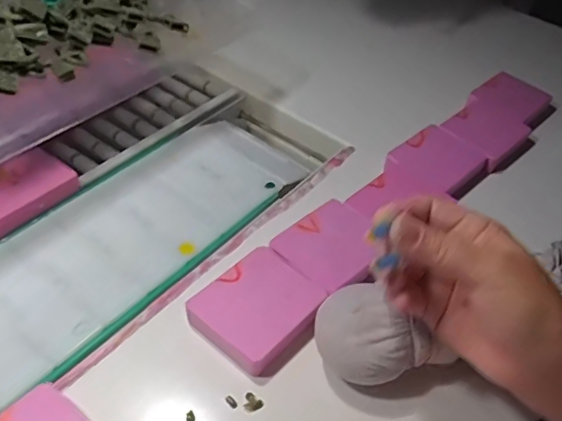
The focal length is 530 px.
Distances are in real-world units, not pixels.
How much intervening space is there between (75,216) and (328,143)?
0.249m

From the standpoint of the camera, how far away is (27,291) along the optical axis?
38.5 cm

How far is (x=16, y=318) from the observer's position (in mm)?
370

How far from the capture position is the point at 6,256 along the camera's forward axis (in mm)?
407

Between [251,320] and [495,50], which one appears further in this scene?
[495,50]

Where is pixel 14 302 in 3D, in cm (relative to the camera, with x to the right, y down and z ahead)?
(-17.9, 6.3, 37.8)

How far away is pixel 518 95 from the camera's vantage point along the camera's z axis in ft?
1.970

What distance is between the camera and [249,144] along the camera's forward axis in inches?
20.49

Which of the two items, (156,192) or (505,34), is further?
(505,34)

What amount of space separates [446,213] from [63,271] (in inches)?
10.75

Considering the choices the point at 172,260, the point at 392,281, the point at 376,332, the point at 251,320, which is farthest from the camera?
the point at 172,260

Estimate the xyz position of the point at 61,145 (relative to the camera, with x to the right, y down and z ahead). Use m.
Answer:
(-0.196, -0.057, 0.509)

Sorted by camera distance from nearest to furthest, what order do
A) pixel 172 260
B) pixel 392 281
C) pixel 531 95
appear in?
pixel 392 281
pixel 172 260
pixel 531 95

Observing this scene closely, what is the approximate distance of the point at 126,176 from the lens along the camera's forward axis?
0.476 m

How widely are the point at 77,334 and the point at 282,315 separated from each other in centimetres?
13.6

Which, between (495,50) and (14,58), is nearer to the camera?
(14,58)

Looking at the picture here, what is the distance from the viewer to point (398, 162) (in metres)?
0.492

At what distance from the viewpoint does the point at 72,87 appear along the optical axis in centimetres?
54.2

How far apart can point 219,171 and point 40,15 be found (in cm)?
17.2

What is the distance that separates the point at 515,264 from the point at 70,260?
0.309 meters

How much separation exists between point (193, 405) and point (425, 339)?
152 mm

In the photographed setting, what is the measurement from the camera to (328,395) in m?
0.344

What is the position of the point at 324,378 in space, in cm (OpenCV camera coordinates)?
(3.0, 11.3, 35.0)
